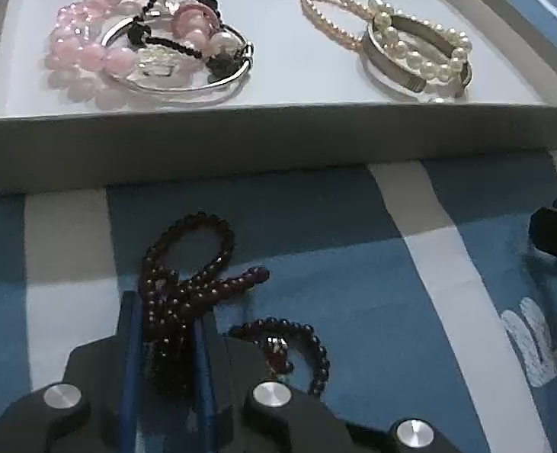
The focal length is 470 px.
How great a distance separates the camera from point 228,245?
148 millimetres

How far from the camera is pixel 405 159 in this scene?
19.3 centimetres

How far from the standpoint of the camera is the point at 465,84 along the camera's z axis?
0.773 ft

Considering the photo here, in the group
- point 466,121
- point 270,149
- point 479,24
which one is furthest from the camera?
point 479,24

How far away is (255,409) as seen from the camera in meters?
0.078

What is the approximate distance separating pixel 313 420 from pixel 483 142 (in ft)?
0.557

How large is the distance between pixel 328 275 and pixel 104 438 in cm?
9.7

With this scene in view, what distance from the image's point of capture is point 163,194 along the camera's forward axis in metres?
0.155

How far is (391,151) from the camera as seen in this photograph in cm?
18.3

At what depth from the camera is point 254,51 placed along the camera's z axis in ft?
0.718

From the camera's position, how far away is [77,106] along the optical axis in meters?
0.168

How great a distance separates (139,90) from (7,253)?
0.087 m

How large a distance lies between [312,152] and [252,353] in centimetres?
8.9

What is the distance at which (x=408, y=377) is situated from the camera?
0.139 metres

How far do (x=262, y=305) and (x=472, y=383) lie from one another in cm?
7.8

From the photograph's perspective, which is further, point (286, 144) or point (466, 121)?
point (466, 121)

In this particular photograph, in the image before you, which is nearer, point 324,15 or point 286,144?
point 286,144

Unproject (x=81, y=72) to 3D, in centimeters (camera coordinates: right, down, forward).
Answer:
(-8.2, -6.5, 17.8)

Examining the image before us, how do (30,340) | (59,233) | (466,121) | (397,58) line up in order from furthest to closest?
(397,58) → (466,121) → (59,233) → (30,340)

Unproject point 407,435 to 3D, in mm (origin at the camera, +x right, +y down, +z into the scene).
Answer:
(24, 36, 74)

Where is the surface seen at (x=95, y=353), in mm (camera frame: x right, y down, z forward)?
(-37, 27, 91)

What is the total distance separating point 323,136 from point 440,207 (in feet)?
0.202

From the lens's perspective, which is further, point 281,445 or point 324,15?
point 324,15
